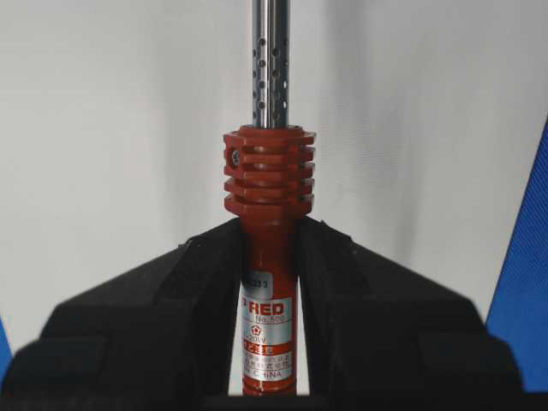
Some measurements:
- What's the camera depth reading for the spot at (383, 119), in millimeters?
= 218
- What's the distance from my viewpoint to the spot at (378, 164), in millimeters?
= 228
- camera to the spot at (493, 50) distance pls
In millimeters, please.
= 207
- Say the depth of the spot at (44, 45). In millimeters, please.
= 192
